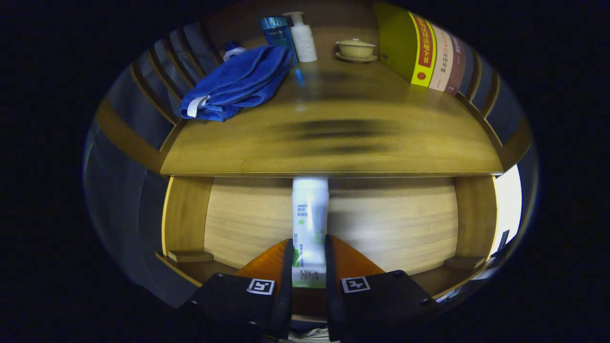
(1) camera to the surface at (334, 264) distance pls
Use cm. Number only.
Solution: 8.3
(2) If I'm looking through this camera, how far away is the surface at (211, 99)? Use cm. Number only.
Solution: 17.5
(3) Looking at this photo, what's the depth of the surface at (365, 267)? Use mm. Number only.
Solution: 76
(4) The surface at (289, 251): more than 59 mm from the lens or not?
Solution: Yes
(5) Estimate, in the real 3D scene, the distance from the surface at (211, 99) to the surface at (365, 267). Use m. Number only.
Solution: 0.296
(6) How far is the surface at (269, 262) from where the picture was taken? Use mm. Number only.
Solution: 87
